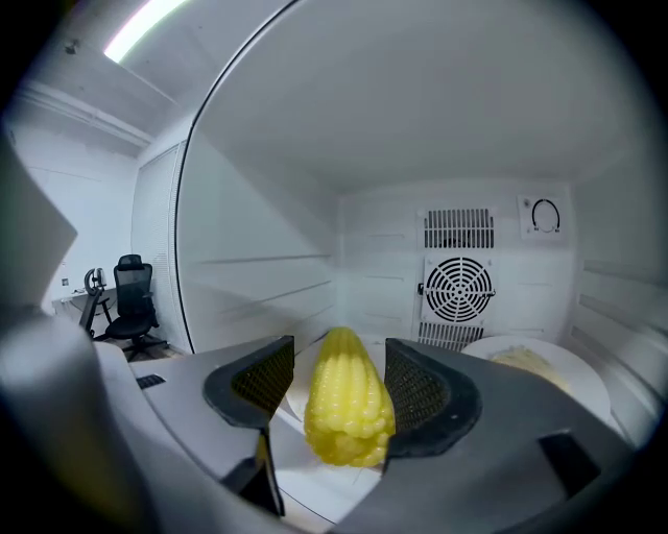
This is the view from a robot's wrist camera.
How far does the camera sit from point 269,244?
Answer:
It's roughly 5.8 in from the lens.
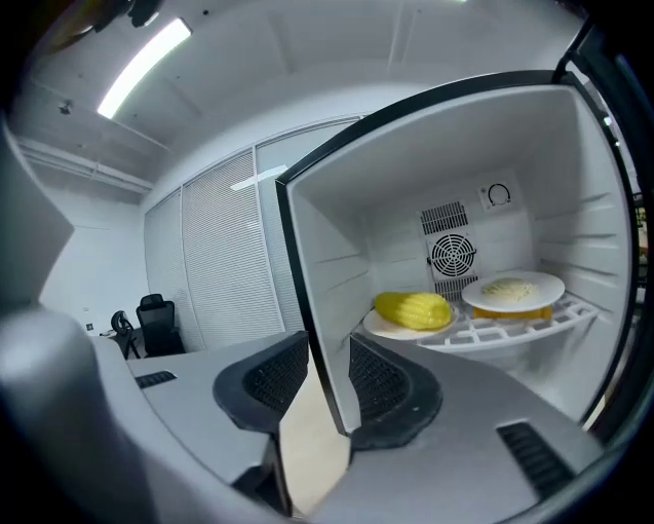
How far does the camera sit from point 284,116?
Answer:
It's roughly 48.7 in from the lens.
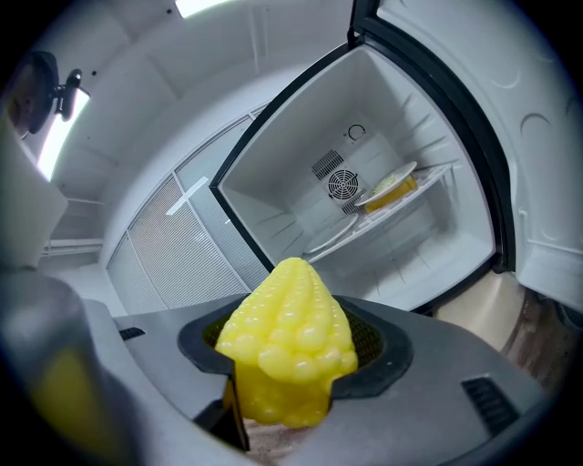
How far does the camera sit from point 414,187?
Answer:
It's roughly 7.5 in from the lens.
